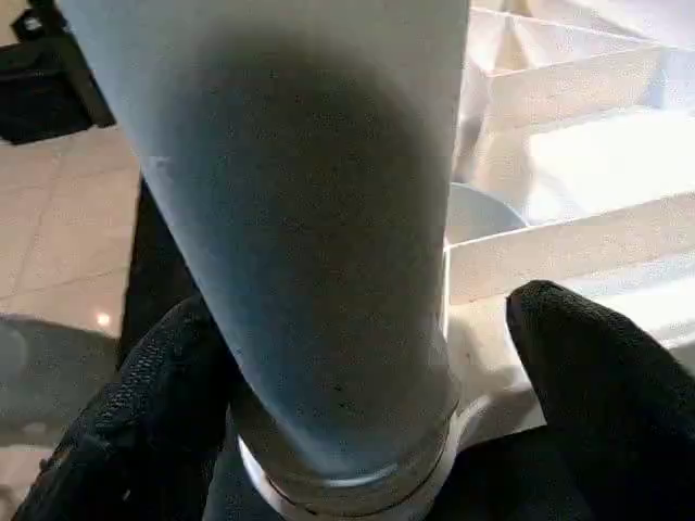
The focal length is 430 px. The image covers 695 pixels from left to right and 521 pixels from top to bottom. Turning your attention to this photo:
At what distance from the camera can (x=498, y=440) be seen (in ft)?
0.442

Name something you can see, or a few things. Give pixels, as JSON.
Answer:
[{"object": "leg", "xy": [305, 217]}]
